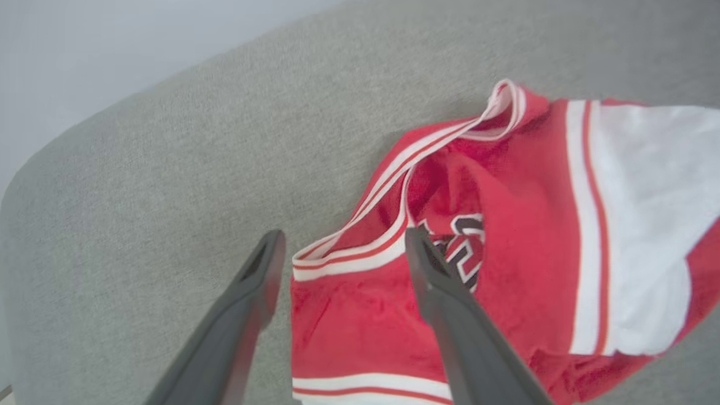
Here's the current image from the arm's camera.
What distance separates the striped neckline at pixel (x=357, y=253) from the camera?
188 mm
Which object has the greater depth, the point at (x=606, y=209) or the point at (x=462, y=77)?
The point at (x=462, y=77)
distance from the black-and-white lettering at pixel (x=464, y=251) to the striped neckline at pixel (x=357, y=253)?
64 mm
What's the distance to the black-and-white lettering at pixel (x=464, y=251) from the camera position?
161 mm
